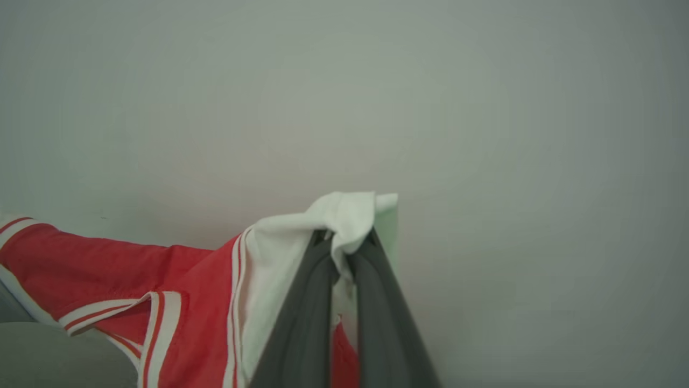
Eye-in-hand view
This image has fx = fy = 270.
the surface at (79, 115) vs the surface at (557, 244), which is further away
surface at (79, 115)
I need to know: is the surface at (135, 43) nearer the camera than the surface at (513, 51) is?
no
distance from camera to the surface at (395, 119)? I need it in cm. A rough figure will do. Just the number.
25
